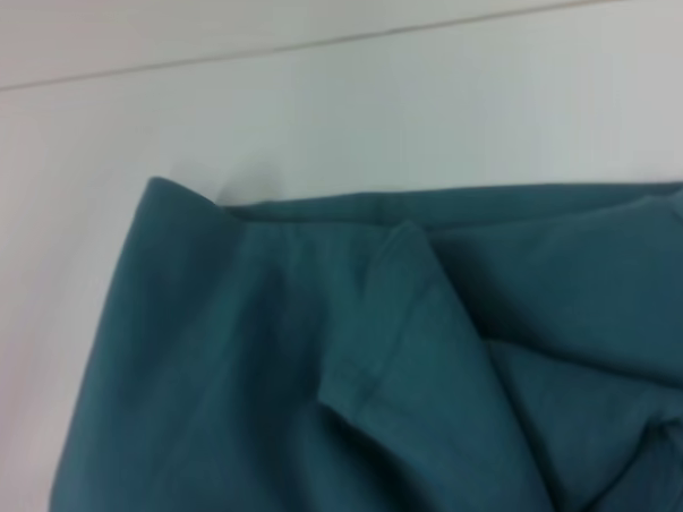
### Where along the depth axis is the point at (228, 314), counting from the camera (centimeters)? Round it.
29

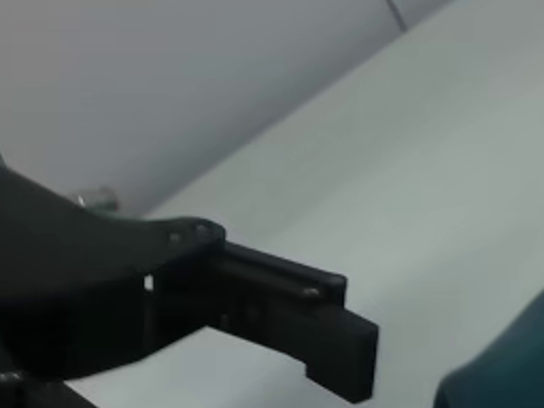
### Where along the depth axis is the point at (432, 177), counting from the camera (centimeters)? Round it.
61

